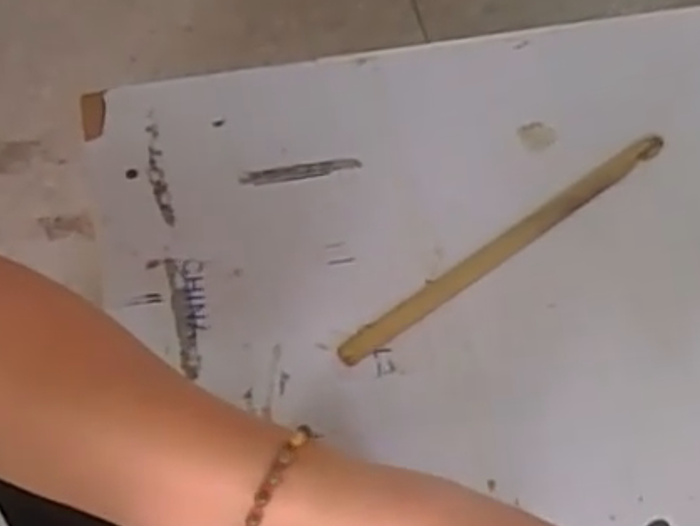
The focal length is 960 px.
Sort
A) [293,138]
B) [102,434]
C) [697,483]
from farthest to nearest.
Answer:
[293,138]
[697,483]
[102,434]

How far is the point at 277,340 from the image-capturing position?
0.575m

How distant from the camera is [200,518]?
35.8 cm

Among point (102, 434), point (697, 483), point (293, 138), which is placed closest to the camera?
point (102, 434)

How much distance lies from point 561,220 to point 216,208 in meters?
0.223

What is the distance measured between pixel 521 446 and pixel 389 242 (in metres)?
0.148

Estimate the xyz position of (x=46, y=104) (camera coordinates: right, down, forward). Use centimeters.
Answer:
(-51.6, -26.9, 159.0)

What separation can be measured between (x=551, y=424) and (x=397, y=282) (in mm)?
124

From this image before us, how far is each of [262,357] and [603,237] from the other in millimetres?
234

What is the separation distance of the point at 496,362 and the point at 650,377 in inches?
3.62

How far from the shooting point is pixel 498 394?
582mm

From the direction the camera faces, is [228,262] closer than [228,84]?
Yes

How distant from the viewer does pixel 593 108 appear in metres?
0.679

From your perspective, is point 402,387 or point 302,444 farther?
point 402,387

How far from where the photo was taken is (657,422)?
22.86 inches

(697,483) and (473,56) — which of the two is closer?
(697,483)

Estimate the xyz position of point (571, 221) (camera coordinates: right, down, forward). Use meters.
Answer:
(0.141, -0.026, 0.634)

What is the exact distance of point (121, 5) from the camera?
5.554 feet

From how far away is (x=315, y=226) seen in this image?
2.018 ft

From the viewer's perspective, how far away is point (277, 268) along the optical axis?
1.975 ft

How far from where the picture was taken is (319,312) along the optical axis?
587 millimetres

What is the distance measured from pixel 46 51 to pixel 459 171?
122.7 cm

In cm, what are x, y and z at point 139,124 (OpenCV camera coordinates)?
(-14.2, -9.3, 63.8)
